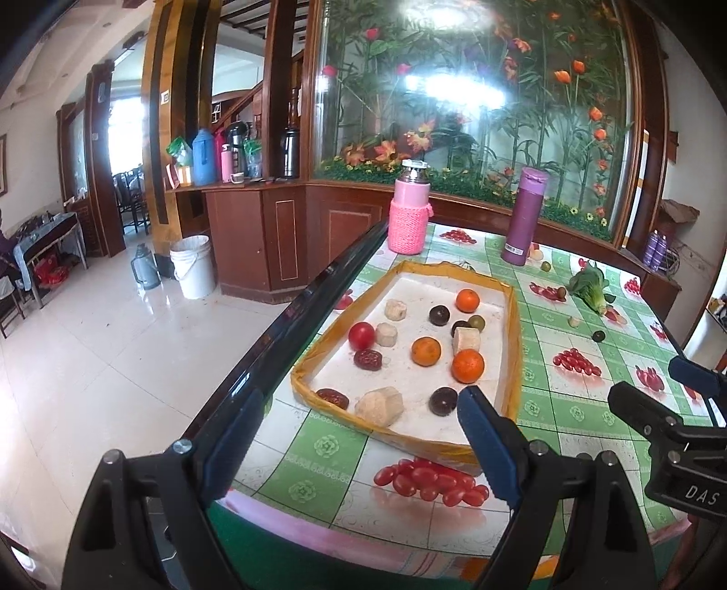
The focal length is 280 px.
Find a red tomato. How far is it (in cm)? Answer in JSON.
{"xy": [361, 335], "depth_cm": 29.1}
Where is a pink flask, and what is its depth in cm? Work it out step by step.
Position in the image: (408, 213)
Edge pixels: (390, 204), (432, 210)
Apparent span = √((432 - 390)² + (210 - 204)²) = 42 px
Real span ≈ 8.0 cm
Depth = focal length · real span / apparent span = 280 · 8.0 / 42 = 53.3 cm
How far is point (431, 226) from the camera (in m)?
0.69
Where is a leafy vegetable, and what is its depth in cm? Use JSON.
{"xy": [591, 288], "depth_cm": 42.6}
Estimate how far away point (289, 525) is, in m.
0.14
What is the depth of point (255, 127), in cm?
128.6
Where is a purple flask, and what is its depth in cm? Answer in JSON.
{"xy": [520, 216], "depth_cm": 50.2}
